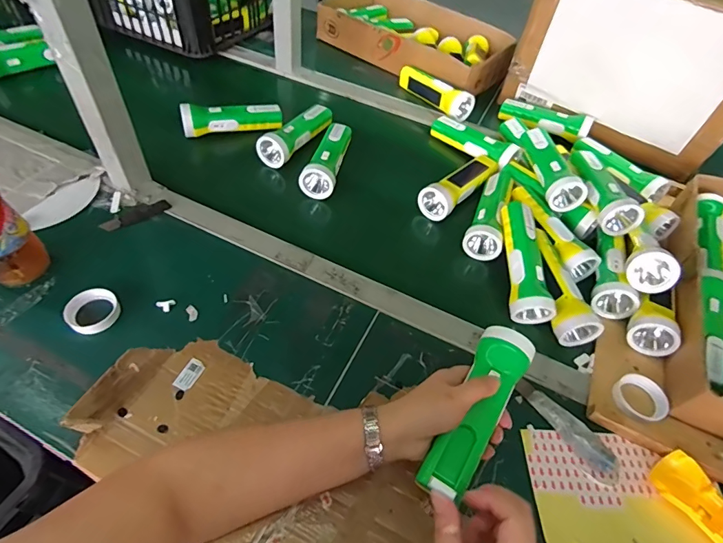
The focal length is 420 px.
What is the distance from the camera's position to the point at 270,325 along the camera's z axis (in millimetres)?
508

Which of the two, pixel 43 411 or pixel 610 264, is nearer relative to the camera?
pixel 43 411

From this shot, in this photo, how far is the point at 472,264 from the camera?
2.094 ft

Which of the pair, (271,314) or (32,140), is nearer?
(271,314)

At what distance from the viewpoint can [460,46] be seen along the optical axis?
949 millimetres

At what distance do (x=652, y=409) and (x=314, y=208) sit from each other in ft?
1.727

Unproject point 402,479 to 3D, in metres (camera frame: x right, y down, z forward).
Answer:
(0.040, 0.204, 0.413)

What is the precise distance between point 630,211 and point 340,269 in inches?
15.82

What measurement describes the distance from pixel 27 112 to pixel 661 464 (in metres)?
1.212

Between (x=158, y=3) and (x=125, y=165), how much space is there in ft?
1.581

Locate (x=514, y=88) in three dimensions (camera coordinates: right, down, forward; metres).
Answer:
(0.309, -0.368, 0.844)

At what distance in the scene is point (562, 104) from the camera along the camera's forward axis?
825 mm

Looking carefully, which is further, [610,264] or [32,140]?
[32,140]

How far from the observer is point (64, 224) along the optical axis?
57.7cm

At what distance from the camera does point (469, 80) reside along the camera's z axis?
830 millimetres

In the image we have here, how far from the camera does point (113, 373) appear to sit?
42.7 centimetres

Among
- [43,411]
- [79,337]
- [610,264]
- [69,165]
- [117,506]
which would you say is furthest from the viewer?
[69,165]

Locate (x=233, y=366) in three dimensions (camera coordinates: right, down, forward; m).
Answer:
(-0.144, 0.107, 0.470)

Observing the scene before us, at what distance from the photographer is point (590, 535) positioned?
1.301 ft

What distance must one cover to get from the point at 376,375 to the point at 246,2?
911 millimetres

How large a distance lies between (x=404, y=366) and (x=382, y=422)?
13.0 centimetres

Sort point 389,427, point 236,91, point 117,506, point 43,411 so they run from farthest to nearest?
point 236,91 → point 43,411 → point 389,427 → point 117,506

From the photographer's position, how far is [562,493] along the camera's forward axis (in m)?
0.417
